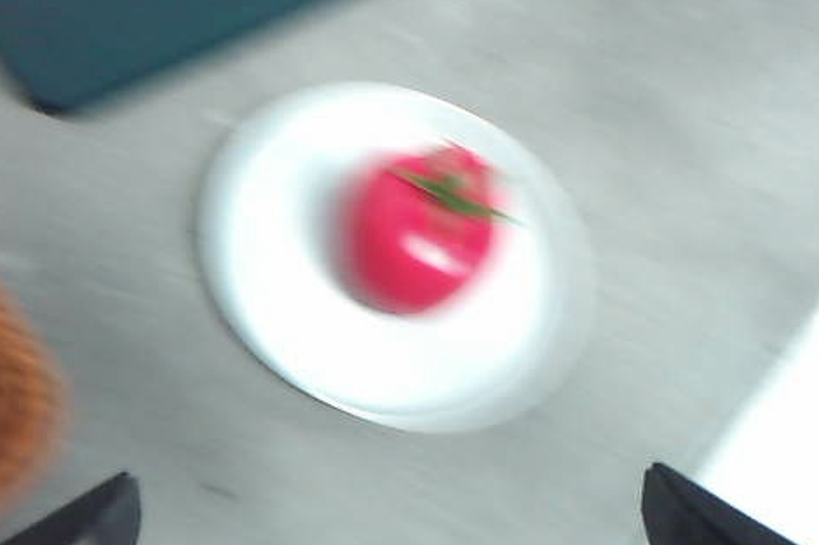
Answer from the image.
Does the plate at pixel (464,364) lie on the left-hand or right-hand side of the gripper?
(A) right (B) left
A

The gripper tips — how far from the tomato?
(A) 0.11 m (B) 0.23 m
B

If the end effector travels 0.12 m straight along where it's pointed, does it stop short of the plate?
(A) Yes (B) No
A

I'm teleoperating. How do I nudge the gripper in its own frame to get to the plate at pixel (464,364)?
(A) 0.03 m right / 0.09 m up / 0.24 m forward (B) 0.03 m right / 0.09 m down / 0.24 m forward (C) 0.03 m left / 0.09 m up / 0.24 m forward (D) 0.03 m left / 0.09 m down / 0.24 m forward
B

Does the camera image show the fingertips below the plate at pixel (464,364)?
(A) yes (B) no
A

